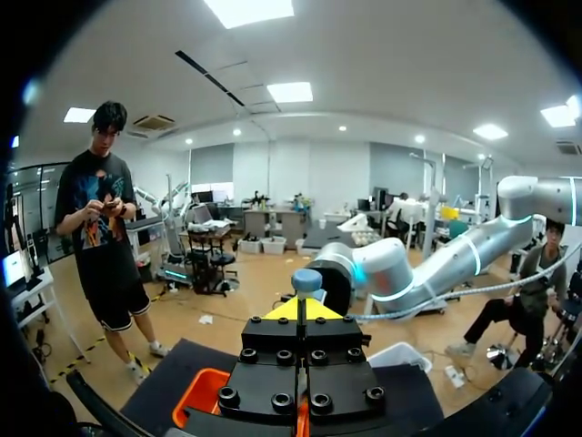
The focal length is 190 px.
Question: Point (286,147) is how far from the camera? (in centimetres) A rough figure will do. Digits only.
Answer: 466

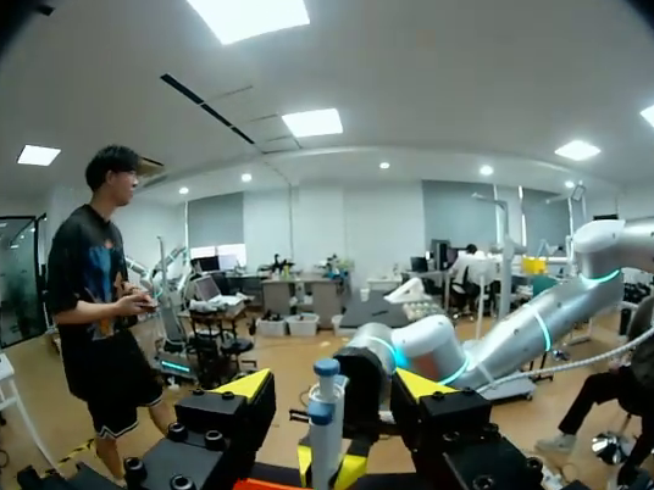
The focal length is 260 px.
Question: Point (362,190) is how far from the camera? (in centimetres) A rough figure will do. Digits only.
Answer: 499

